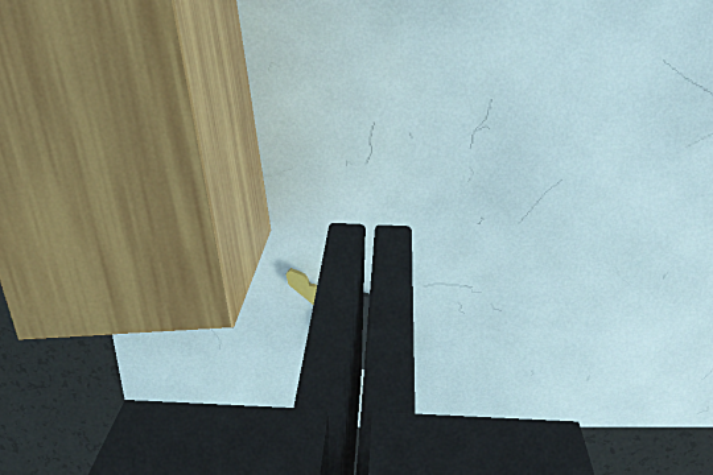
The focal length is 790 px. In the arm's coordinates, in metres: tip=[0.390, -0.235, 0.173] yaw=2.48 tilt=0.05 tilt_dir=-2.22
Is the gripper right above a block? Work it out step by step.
Block: pixel (110, 160)
Where the gripper would land: (388, 65)
Gap right in the picture ≈ -0.062 m
Gap up in the picture ≈ -0.010 m
Picture right, in the arm's axes = (cos(yaw), sin(yaw)) = (cos(2.48), sin(2.48)) = (-0.789, 0.614)
Picture up, in the arm's axes = (-sin(yaw), cos(yaw)) = (-0.614, -0.789)
Move = gap right * picture right + gap up * picture up = -0.062 * (-0.789, 0.614) + (-0.010) * (-0.614, -0.789) = (0.055, -0.030) m
Target = tip + move = (0.390, -0.235) + (0.055, -0.030) = (0.445, -0.265) m
Distance to move = sqrt(0.055^2 + (-0.030)^2) = 0.063 m
Lined up (within 0.02 m)? 0.063 >= 0.02, so no
